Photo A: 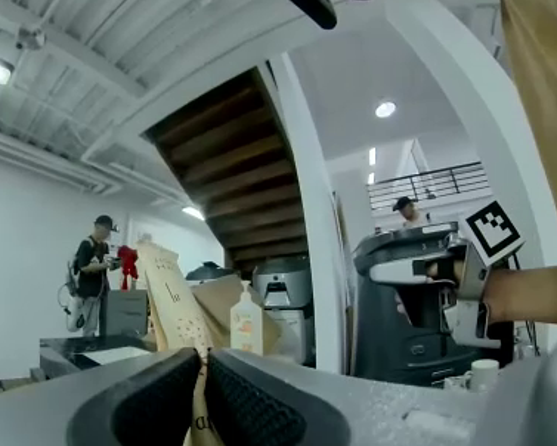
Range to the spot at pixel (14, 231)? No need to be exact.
4 feet
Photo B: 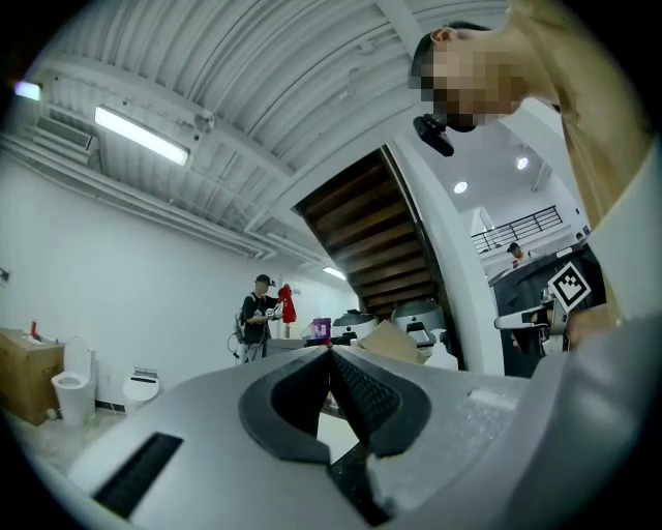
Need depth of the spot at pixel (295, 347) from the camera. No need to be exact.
3 feet
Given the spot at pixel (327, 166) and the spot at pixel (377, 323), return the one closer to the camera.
the spot at pixel (327, 166)
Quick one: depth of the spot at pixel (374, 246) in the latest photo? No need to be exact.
7 feet
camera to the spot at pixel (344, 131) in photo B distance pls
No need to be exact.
4 feet
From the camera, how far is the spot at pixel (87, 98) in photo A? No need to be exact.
5 feet
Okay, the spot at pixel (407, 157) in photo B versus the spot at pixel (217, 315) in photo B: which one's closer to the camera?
the spot at pixel (407, 157) in photo B
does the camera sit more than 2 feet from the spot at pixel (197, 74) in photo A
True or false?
true
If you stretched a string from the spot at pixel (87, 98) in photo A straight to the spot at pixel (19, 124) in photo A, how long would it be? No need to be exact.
3 feet
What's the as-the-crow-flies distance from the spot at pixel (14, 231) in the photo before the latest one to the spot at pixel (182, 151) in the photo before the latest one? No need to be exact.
7 feet
